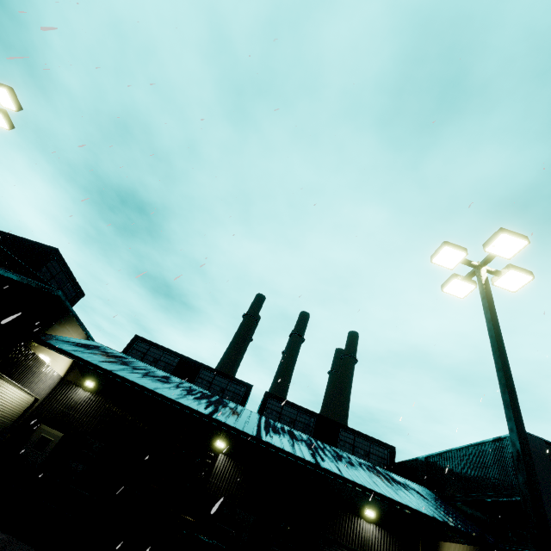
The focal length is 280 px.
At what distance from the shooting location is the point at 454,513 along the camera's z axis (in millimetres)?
13742

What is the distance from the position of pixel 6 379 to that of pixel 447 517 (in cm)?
2227

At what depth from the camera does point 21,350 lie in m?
14.1

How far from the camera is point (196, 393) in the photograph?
1628cm

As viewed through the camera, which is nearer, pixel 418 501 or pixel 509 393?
pixel 509 393

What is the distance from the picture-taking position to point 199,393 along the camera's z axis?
16625mm

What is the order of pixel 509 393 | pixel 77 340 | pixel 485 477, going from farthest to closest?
pixel 77 340 > pixel 485 477 > pixel 509 393

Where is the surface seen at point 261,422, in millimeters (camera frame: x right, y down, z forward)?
(-826, 8533, 16016)

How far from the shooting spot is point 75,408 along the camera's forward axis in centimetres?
1683

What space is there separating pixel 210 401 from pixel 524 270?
15207mm

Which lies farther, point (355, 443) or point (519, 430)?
point (355, 443)

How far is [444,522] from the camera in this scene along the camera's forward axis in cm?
1145

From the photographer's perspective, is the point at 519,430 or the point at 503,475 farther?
the point at 503,475

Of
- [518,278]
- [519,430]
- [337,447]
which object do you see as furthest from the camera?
[337,447]

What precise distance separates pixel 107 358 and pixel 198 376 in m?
8.38

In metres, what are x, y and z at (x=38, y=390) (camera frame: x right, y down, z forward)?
(-13.95, 6.76, 16.20)

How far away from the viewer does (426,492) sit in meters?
16.0

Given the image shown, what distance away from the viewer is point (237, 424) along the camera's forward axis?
1311 centimetres

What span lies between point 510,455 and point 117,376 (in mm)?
19126

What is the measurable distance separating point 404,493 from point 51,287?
21.2m

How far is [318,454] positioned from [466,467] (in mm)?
8851

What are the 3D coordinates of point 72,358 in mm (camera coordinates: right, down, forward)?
(-9487, 3887, 12891)

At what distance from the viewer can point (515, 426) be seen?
4.84m
